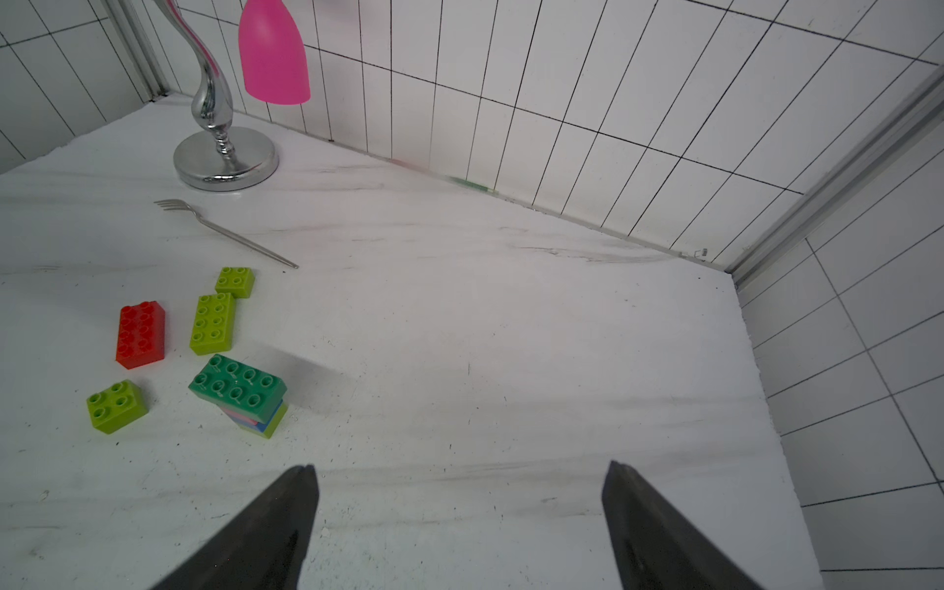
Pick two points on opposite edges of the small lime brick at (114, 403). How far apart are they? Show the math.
Real size ≈ 3.6 cm
Edges: (107, 389), (125, 425)
Apparent size = √((125 - 107)² + (425 - 389)²) = 40 px
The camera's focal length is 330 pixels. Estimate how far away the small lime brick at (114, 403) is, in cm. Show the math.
Distance from the camera = focal length · real size / apparent size = 330 · 3.6 / 40 = 29.7 cm
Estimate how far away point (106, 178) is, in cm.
49.0
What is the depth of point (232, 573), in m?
0.064
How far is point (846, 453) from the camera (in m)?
0.374
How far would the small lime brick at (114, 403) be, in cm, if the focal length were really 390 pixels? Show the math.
Distance from the camera = focal length · real size / apparent size = 390 · 3.6 / 40 = 35.1 cm
